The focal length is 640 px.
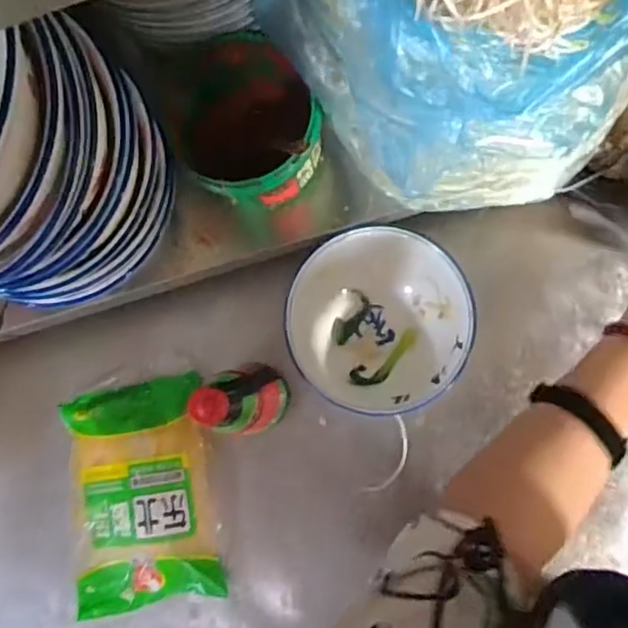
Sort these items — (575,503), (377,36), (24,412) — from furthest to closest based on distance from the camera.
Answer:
(24,412) > (575,503) > (377,36)

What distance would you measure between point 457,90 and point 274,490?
0.460 meters

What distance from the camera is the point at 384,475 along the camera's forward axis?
0.685 meters

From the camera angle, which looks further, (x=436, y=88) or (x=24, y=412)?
(x=24, y=412)

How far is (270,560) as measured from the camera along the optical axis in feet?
2.271

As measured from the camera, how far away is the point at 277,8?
0.493 metres

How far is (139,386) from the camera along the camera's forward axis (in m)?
0.701

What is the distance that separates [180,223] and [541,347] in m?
0.402

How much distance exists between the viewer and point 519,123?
0.429 meters

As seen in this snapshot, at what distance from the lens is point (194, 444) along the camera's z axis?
693 mm

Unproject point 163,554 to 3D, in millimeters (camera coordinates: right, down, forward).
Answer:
(-158, 252, 672)

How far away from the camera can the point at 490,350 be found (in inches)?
27.11

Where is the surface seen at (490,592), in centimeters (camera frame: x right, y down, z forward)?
(10.8, 17.0, 39.2)

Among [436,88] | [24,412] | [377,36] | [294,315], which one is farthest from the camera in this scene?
[24,412]

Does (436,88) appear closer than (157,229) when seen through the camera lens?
Yes

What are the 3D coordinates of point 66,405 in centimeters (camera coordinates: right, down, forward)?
(-27.4, 10.1, 70.9)

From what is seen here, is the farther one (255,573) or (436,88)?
(255,573)

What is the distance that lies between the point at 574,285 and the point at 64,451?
1.945 ft

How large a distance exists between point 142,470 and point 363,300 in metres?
0.295

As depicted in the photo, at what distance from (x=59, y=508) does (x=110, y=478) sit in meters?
0.092

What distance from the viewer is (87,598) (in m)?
0.688

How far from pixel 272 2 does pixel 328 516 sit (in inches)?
19.66

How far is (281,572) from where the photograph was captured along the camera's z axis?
0.690m
